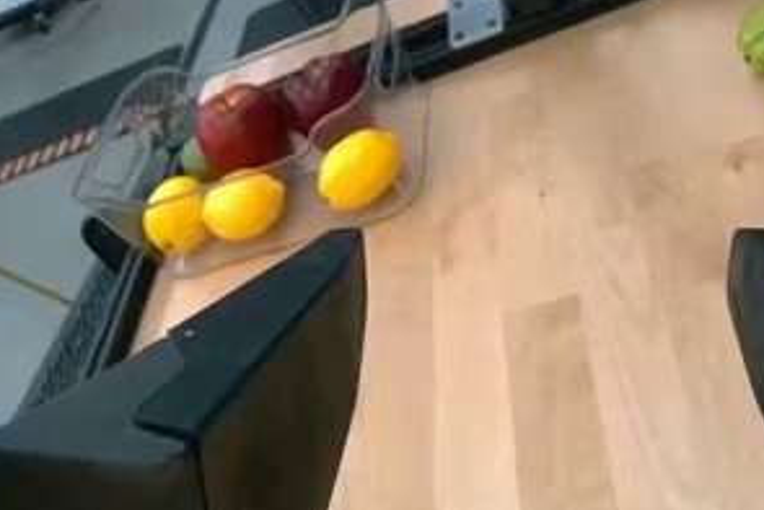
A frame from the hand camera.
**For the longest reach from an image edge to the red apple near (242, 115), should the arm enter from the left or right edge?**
Right.

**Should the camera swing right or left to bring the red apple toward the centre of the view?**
Left.

